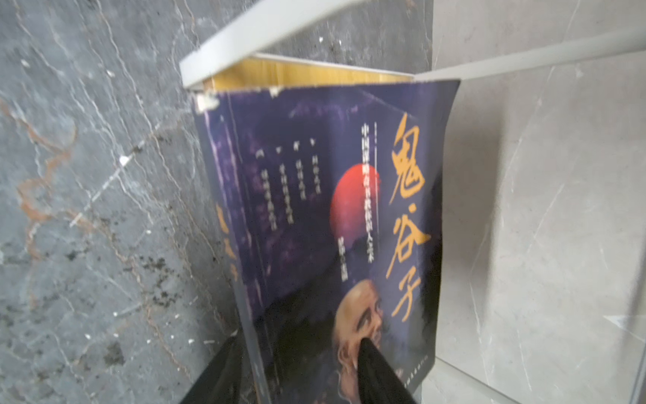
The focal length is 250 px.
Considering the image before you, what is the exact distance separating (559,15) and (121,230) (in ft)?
1.407

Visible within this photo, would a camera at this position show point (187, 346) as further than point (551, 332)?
No

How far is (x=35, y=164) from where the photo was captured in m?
0.095

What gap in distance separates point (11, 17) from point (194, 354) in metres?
0.175

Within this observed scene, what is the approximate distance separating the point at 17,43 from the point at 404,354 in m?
0.248

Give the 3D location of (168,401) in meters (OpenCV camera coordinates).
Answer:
(-0.095, 0.114, 0.146)

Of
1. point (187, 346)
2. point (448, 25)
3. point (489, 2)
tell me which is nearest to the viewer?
point (187, 346)

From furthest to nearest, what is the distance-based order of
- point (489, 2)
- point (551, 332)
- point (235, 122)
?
point (551, 332)
point (489, 2)
point (235, 122)

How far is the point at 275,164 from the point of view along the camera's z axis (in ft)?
0.291

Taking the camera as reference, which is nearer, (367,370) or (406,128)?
(367,370)

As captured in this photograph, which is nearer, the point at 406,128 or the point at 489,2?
the point at 406,128

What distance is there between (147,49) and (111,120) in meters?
0.037

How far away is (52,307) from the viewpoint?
4.06 inches

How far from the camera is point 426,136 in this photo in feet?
0.506

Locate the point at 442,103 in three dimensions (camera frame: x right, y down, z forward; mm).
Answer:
(72, -56, 160)

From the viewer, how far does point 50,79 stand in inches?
3.75

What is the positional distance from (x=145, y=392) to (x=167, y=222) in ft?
0.305

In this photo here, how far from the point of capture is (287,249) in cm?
9.8

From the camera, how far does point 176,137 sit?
0.434 ft

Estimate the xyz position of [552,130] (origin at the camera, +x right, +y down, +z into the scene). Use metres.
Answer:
(0.260, -0.076, 0.311)

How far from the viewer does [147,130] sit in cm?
12.2

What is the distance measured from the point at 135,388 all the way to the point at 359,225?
150mm

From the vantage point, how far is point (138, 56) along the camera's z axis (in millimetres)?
116
